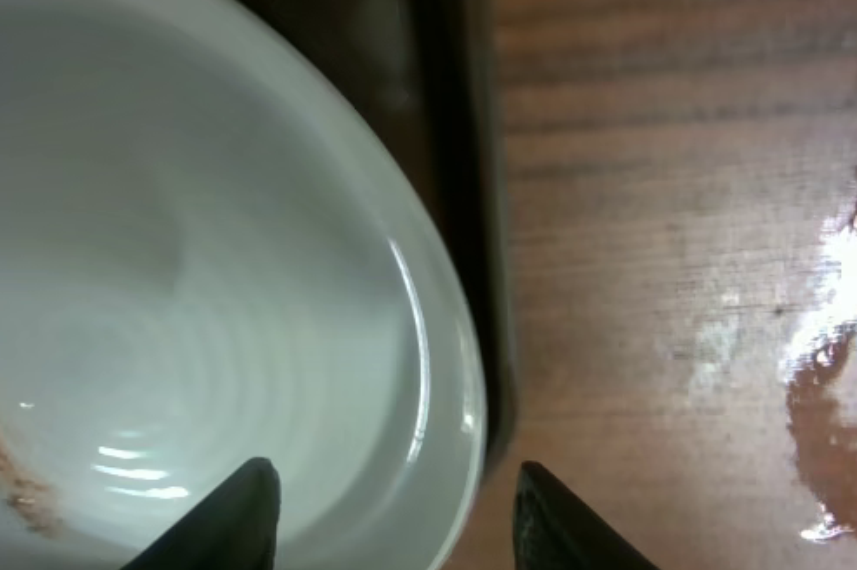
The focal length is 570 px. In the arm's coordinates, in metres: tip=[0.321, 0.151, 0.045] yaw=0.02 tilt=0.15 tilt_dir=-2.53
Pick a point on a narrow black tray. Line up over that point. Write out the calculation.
Narrow black tray: pixel (386, 28)
Where the gripper would land: (420, 310)
Offset right in the picture ≈ -0.008 m
Offset up in the picture ≈ 0.066 m
Picture right, in the arm's axes = (cos(yaw), sin(yaw)) = (cos(0.02), sin(0.02)) = (1.000, 0.020)
Picture up, in the arm's axes = (-sin(yaw), cos(yaw)) = (-0.020, 1.000)
Move = offset right * picture right + offset up * picture up = -0.008 * (1.000, 0.020) + 0.066 * (-0.020, 1.000) = (-0.009, 0.066) m
Target = tip + move = (0.321, 0.151) + (-0.009, 0.066) = (0.312, 0.217) m
Distance to move = sqrt((-0.009)^2 + 0.066^2) = 0.067 m
Lined up before moving (within 0.02 m)? 0.067 >= 0.02, so no
